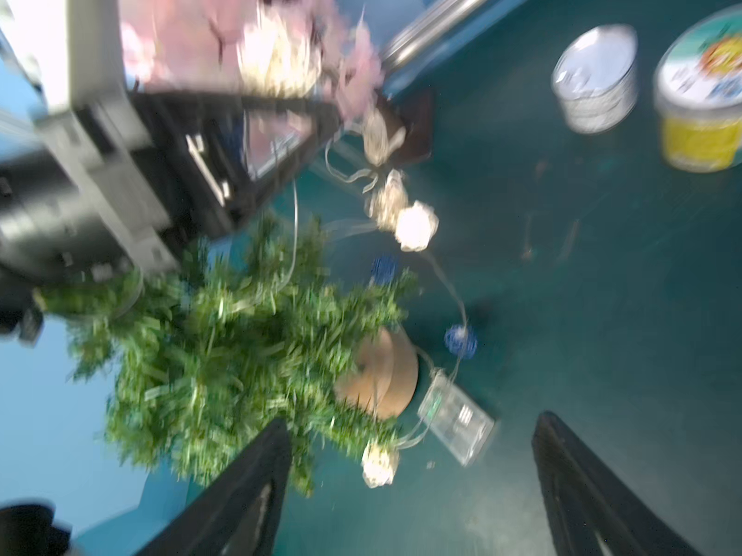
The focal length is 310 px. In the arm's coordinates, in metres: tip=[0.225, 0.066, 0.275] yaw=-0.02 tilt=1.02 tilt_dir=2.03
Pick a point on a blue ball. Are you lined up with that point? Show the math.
Blue ball: at (461, 340)
Spot straight below the gripper: (582, 417)
Error right in the picture ≈ -0.120 m
Error up in the picture ≈ 0.078 m
Picture right, in the arm's axes = (cos(yaw), sin(yaw)) = (cos(-0.02), sin(-0.02)) = (1.000, -0.020)
Picture up, in the arm's axes = (-sin(yaw), cos(yaw)) = (0.020, 1.000)
Move = error right × picture right + error up × picture up = -0.120 × (1.000, -0.020) + 0.078 × (0.020, 1.000) = (-0.118, 0.080) m
Target = tip + move = (0.225, 0.066) + (-0.118, 0.080) = (0.107, 0.146) m
Distance to move = √((-0.118)² + 0.080²) = 0.143 m
Lined up (within 0.02 m)? 0.143 ≥ 0.02, so no
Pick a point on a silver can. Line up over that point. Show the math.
Silver can: at (594, 79)
Spot straight below the gripper: (582, 417)
Error right in the picture ≈ 0.076 m
Error up in the picture ≈ 0.295 m
Picture right, in the arm's axes = (cos(yaw), sin(yaw)) = (cos(-0.02), sin(-0.02)) = (1.000, -0.020)
Picture up, in the arm's axes = (-sin(yaw), cos(yaw)) = (0.020, 1.000)
Move = error right × picture right + error up × picture up = 0.076 × (1.000, -0.020) + 0.295 × (0.020, 1.000) = (0.082, 0.293) m
Target = tip + move = (0.225, 0.066) + (0.082, 0.293) = (0.307, 0.359) m
Distance to move = √(0.082² + 0.293²) = 0.304 m
Lined up before the move (within 0.02 m)? 0.304 ≥ 0.02, so no
